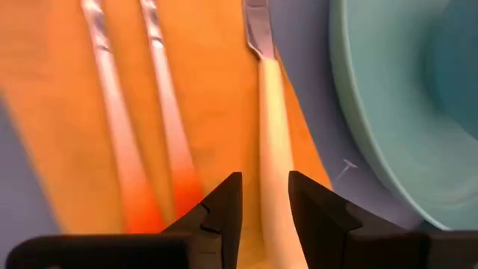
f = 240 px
How should the TCP move vertically in its camera image, up or down, to point straight at the knife located at [270, 134]?
[A] up
[B] down
A

How much more must the gripper move forward for its fingers to be level with the knife located at [270, 134]?
0.017 m

